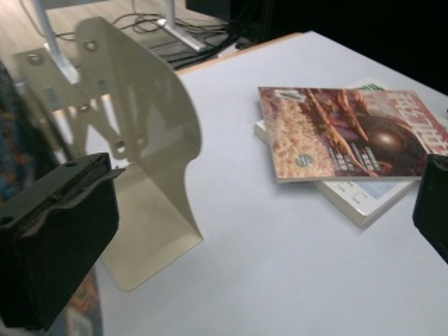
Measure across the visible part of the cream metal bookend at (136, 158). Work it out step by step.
Physical size: about 21.4 cm
Opposite edges: (77, 28), (180, 254)
Size in pixels = sqrt((180 - 77)^2 + (254 - 28)^2) = 248 px
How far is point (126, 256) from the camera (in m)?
0.28
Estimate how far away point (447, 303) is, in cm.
28.2
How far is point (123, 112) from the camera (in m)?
0.31
